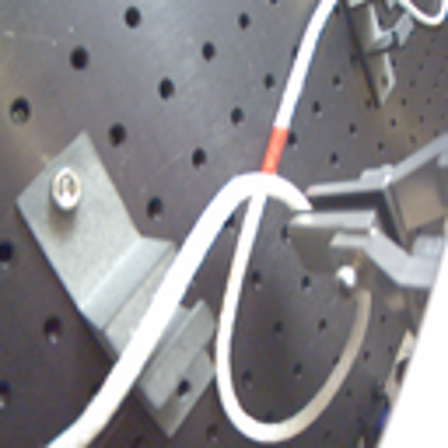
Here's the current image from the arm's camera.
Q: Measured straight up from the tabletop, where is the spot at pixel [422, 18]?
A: around 0 millimeters
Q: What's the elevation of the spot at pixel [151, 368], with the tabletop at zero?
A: around 28 millimeters
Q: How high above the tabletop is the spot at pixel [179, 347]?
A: around 29 millimeters
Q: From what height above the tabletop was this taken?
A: around 124 millimeters
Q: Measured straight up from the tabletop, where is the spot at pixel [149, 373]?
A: around 28 millimeters
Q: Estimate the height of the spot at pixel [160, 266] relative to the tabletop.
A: around 28 millimeters
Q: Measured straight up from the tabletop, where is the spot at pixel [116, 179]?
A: around 0 millimeters
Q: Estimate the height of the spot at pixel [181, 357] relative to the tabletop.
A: around 29 millimeters
